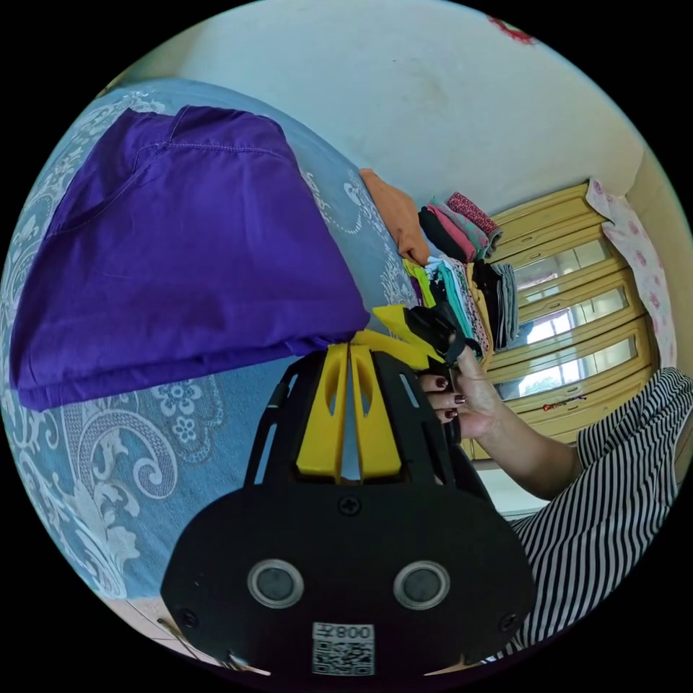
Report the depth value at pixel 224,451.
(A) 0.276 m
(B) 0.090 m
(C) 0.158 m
(C)
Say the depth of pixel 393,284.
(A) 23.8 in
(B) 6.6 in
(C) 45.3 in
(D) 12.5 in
(A)
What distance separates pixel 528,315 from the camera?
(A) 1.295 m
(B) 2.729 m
(A)
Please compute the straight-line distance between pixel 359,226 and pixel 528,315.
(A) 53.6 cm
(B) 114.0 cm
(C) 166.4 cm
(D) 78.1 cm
(C)
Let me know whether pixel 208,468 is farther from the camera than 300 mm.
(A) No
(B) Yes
(A)
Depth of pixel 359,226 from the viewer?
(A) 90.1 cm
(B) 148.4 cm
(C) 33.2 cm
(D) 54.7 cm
(D)
